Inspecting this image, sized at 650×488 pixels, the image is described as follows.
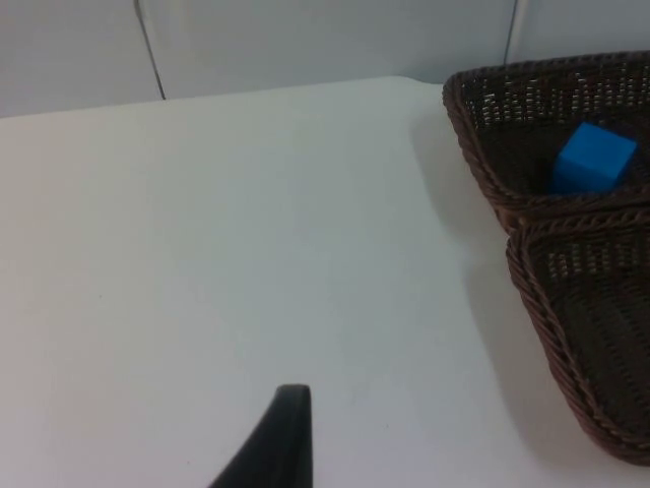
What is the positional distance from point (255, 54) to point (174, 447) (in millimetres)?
429

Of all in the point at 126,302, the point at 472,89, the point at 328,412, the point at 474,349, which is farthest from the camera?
the point at 472,89

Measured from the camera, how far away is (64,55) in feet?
2.13

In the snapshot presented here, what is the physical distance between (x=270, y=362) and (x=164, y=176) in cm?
24.8

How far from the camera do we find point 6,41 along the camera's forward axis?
627mm

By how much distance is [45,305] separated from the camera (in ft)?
1.71

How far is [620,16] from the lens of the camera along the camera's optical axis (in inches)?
28.17

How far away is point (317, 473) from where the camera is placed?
0.42 meters

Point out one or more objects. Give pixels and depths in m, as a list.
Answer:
- blue cube (592, 159): 0.517 m

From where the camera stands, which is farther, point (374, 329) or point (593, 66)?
point (593, 66)

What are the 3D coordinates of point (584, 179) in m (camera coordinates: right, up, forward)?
(0.212, 0.063, 0.520)

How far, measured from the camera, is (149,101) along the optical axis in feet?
2.31

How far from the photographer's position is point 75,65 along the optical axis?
0.66 m

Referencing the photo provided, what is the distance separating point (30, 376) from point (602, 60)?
0.58m

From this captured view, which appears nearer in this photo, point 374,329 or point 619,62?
point 374,329

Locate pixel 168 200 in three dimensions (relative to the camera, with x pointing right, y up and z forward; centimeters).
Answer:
(-15.4, 5.3, 59.9)

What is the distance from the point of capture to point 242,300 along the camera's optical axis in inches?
20.35

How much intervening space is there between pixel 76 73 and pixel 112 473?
0.43 metres
